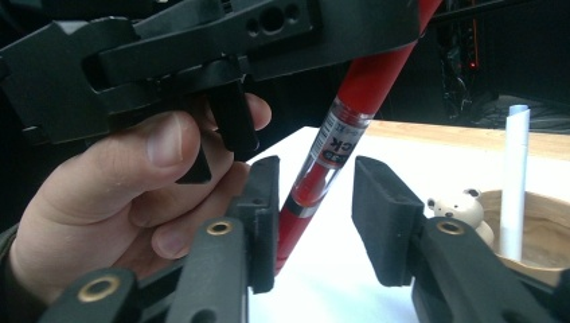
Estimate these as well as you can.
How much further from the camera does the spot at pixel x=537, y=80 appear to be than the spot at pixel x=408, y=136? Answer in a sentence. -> The distance from the camera to the spot at pixel x=537, y=80 minus the distance to the spot at pixel x=408, y=136 comes out to 40.4 in.
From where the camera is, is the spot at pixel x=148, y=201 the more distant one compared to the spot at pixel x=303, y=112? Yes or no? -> No
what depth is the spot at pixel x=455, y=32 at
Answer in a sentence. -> The camera sees the spot at pixel x=455, y=32 at a depth of 72.1 in.
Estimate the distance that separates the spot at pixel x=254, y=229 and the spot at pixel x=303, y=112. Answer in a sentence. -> The direct distance between the spot at pixel x=254, y=229 and the spot at pixel x=303, y=112 works out to 55.9 in.
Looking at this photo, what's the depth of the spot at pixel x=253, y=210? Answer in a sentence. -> The spot at pixel x=253, y=210 is at a depth of 3.4 in.
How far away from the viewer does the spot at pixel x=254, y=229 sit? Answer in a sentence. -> The spot at pixel x=254, y=229 lies at roughly 3.4 in from the camera.
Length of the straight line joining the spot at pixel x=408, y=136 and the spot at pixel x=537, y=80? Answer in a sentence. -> The 3D distance between the spot at pixel x=408, y=136 and the spot at pixel x=537, y=80 comes to 62.0 in.
